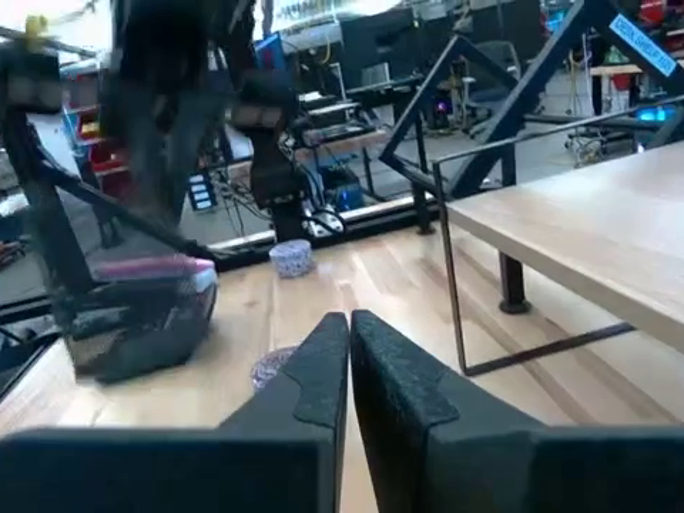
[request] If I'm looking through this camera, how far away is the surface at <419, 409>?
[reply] 0.063 meters.
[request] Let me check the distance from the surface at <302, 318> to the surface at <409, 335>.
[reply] 0.139 meters.
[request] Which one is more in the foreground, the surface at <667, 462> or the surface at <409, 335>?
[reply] The surface at <667, 462>.
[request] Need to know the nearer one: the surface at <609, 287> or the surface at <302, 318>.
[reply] The surface at <609, 287>.
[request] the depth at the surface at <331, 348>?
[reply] 0.084 meters.
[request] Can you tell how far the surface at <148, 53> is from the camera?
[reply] 0.267 meters.
